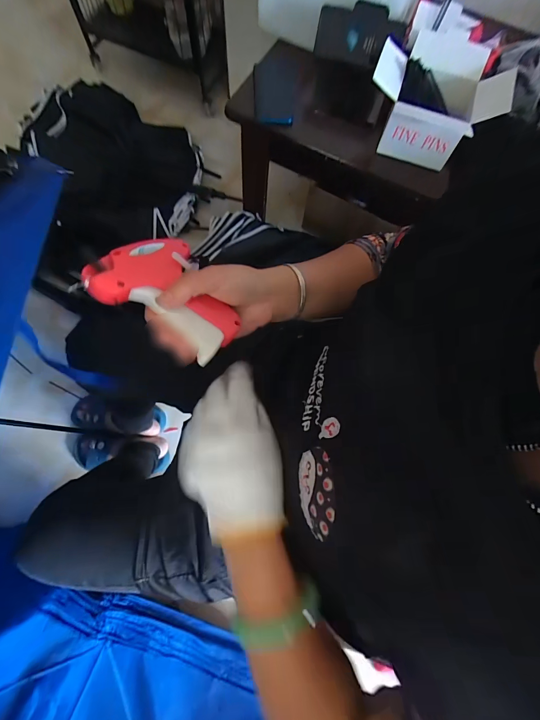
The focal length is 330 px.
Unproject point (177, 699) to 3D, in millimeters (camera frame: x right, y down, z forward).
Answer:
(-166, 609, 592)

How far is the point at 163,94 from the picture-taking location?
4.012 ft

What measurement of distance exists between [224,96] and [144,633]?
5.321 ft

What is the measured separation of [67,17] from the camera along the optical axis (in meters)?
1.310

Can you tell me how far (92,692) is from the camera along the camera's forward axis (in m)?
0.559

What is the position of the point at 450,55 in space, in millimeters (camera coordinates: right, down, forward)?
(306, -515, 557)

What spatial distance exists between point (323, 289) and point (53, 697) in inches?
31.41

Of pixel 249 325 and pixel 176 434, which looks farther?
pixel 176 434

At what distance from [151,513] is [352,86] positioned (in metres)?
0.873

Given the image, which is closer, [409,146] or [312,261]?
[312,261]

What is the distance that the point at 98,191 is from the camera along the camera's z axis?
1.018 metres

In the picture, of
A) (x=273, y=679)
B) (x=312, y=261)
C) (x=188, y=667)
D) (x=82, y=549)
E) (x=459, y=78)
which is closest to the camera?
(x=273, y=679)

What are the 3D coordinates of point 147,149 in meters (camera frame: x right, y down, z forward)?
(-0.402, -0.688, 1.077)

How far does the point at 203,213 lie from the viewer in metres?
1.123

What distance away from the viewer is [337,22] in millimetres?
565

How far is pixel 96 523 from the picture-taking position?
0.432 meters

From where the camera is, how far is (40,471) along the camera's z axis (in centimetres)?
88.3

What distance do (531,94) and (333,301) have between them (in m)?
0.621

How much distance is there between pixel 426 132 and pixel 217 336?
1.817ft

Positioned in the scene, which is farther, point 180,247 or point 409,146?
point 409,146

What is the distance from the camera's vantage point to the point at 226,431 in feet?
0.908

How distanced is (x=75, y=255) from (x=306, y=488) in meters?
1.113

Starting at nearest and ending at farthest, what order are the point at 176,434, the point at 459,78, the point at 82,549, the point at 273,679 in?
the point at 273,679 → the point at 82,549 → the point at 459,78 → the point at 176,434
